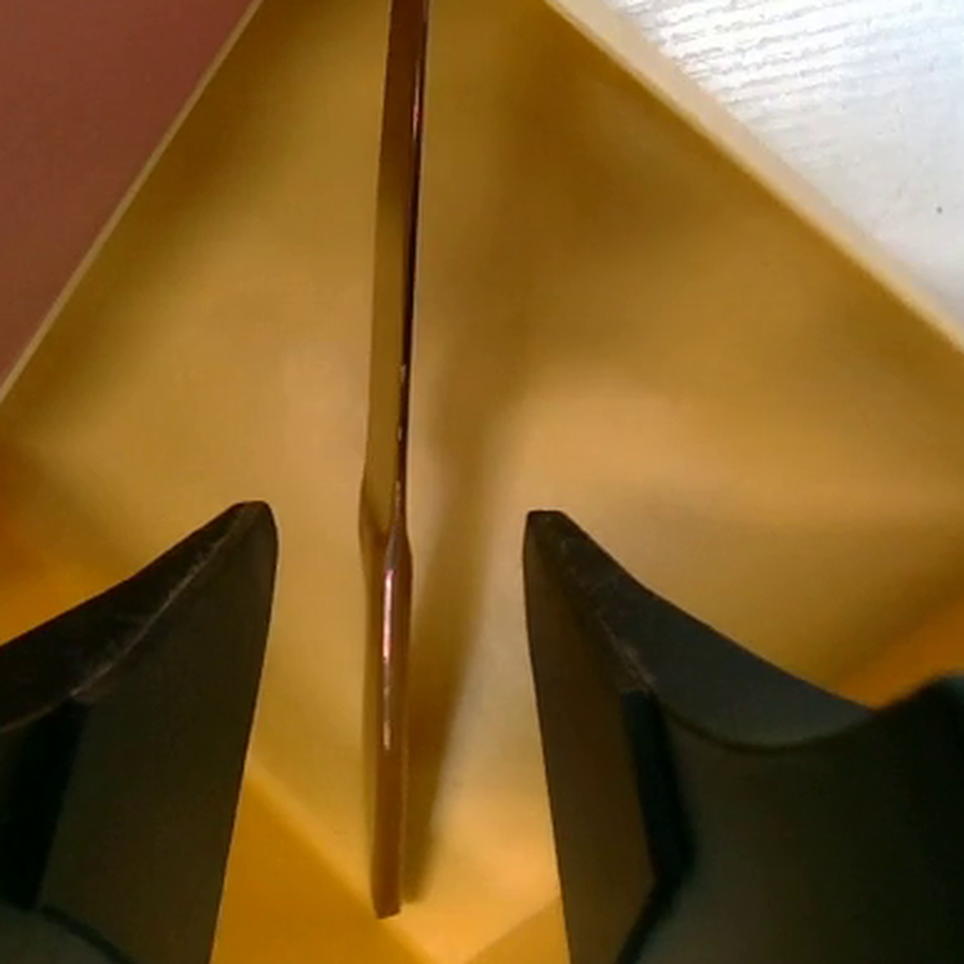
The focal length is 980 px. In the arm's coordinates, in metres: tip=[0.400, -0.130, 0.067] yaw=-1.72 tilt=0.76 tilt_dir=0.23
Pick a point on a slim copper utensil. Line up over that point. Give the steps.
Slim copper utensil: pixel (384, 539)
Spot straight below the gripper: (487, 458)
Error right in the image ~ -0.021 m
Error up in the image ~ -0.019 m
Image right, in the arm's axes = (cos(yaw), sin(yaw)) = (cos(-1.72), sin(-1.72)) = (-0.149, -0.989)
Image up, in the arm's axes = (-sin(yaw), cos(yaw)) = (0.989, -0.149)
Move = error right * image right + error up * image up = -0.021 * (-0.149, -0.989) + (-0.019) * (0.989, -0.149) = (-0.016, 0.024) m
Target = tip + move = (0.400, -0.130) + (-0.016, 0.024) = (0.384, -0.106) m
Length of the move = sqrt((-0.016)**2 + 0.024**2) = 0.029 m
Lined up already (within 0.02 m)? 0.029 >= 0.02, so no
